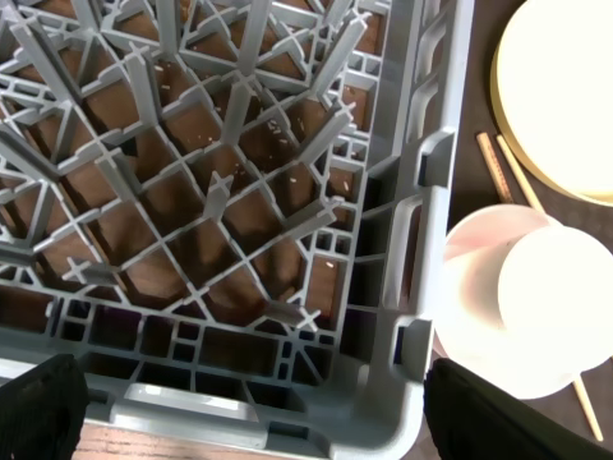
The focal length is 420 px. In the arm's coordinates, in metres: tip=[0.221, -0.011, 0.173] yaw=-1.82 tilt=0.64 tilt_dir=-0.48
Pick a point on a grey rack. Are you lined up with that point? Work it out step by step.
Grey rack: pixel (40, 215)
Spot straight below the gripper: (208, 328)
Gap right in the image ~ -0.106 m
Gap up in the image ~ 0.068 m
Image right, in the arm's axes = (cos(yaw), sin(yaw)) = (cos(-1.82), sin(-1.82)) = (-0.247, -0.969)
Image up, in the arm's axes = (-sin(yaw), cos(yaw)) = (0.969, -0.247)
Move = gap right * image right + gap up * image up = -0.106 * (-0.247, -0.969) + 0.068 * (0.969, -0.247) = (0.092, 0.086) m
Target = tip + move = (0.221, -0.011) + (0.092, 0.086) = (0.313, 0.075) m
Length of the move = sqrt(0.092**2 + 0.086**2) = 0.126 m
Lined up (within 0.02 m)? 0.126 >= 0.02, so no
